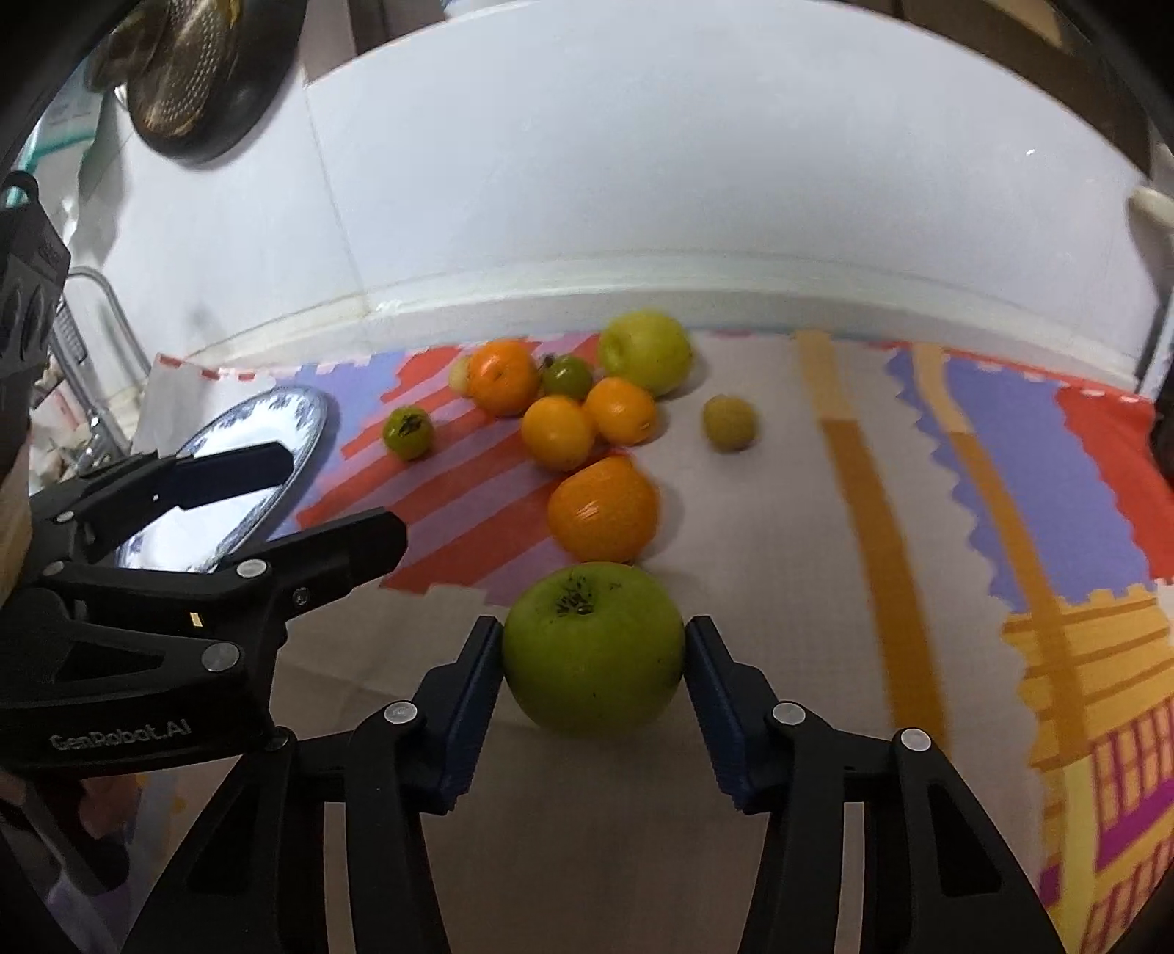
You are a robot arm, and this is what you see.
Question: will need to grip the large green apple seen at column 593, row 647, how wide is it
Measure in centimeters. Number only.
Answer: 4.3

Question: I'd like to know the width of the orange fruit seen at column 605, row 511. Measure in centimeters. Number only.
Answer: 3.7

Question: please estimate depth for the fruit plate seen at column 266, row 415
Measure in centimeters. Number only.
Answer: 29.2

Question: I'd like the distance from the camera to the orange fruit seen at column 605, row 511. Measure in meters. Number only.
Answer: 0.151

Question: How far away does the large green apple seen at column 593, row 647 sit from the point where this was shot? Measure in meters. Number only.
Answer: 0.097

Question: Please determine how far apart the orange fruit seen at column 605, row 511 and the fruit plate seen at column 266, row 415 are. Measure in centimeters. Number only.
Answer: 31.2

